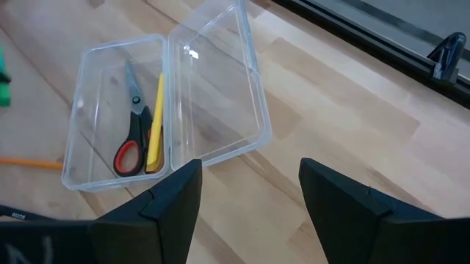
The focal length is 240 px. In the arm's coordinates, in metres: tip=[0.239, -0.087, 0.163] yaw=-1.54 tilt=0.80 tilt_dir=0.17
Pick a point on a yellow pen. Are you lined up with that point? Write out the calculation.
Yellow pen: at (154, 155)
Going straight down, the gripper lands at: (265, 213)
Gap right in the image ≈ -0.132 m
Gap up in the image ≈ 0.068 m
Image right, in the arm's axes = (cos(yaw), sin(yaw)) = (cos(-1.54), sin(-1.54)) = (0.031, -1.000)
Image up, in the arm's axes = (-sin(yaw), cos(yaw)) = (1.000, 0.031)
Move = gap right * image right + gap up * image up = -0.132 * (0.031, -1.000) + 0.068 * (1.000, 0.031) = (0.064, 0.134) m
New position = tip + move = (0.239, -0.087) + (0.064, 0.134) = (0.303, 0.047) m
Distance to move = sqrt(0.064^2 + 0.134^2) = 0.148 m
Lined up (within 0.02 m)? 0.148 >= 0.02, so no
